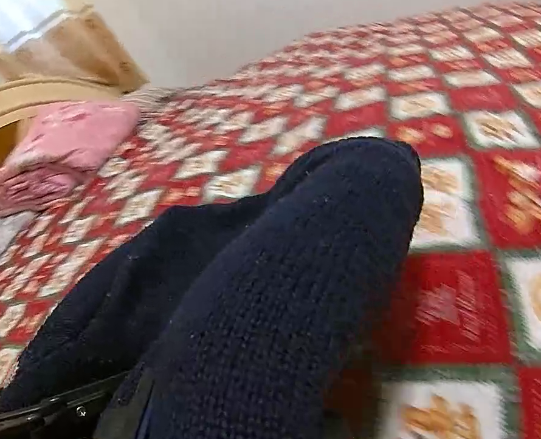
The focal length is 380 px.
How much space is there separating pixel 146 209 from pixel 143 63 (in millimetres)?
1804

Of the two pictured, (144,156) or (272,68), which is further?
(272,68)

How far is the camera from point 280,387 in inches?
3.20

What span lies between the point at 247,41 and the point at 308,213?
6.931 ft

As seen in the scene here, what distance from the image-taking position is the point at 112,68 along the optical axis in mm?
1747

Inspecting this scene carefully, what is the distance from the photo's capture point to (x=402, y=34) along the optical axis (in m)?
0.922

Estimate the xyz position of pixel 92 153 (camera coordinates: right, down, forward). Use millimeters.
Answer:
(-533, -218, 1044)

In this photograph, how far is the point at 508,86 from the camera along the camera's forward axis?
1.436 feet

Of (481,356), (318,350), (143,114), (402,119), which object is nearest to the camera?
(318,350)

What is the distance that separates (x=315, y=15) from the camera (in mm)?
1841

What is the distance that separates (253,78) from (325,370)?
114.7 centimetres

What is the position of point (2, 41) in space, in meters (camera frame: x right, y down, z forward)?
(-1.137, -0.873, 1.221)

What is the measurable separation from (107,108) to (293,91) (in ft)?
2.676

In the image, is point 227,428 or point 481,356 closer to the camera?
point 227,428

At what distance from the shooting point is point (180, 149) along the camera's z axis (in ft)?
2.650

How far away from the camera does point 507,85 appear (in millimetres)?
441

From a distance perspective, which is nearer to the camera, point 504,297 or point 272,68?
point 504,297

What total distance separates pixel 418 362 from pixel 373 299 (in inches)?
4.79

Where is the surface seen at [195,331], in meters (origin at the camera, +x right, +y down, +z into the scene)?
(-0.020, 0.029, 0.094)

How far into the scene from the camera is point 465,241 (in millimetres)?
265

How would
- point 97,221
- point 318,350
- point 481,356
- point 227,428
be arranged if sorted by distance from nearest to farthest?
point 227,428 < point 318,350 < point 481,356 < point 97,221

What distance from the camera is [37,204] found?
3.350 feet

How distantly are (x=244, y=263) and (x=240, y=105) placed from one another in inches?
33.29
